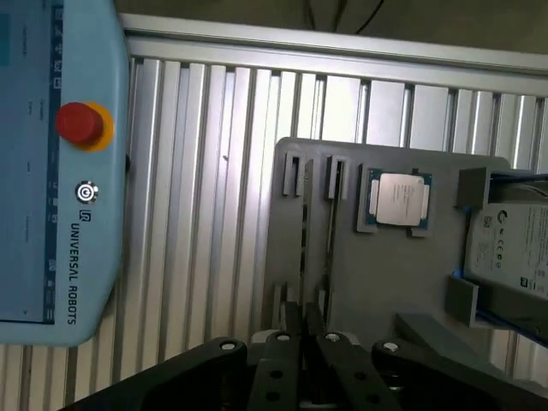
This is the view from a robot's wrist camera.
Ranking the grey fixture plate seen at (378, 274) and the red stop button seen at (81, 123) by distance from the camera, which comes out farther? The grey fixture plate.
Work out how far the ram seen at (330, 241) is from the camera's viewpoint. 28.4 cm.
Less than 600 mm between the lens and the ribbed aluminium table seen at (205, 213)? Yes.
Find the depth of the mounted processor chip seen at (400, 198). 27.9 cm.
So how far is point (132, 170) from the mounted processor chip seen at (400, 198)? 23.2 cm.
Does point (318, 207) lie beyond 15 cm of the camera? Yes.
